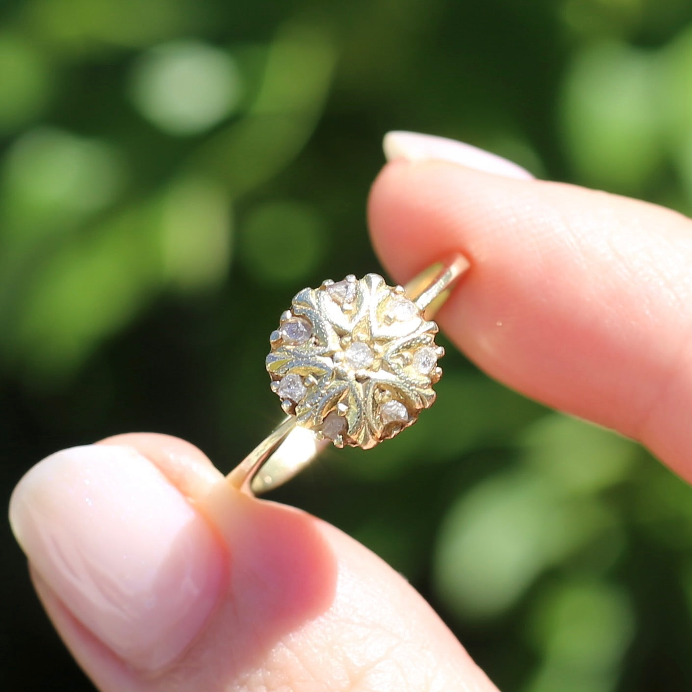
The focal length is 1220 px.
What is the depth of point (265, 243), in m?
0.10
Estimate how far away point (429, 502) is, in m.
0.10
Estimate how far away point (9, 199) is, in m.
0.09
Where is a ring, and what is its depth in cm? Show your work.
Position in the image: (348, 369)
Edge pixels: (241, 489), (454, 254)
Span in pixels = √((454 - 241)² + (489 - 254)²) = 317 px
Real span ≈ 1.9 cm
Depth = focal length · real span / span in pixels = 1220 · 1.9 / 317 = 7.3 cm
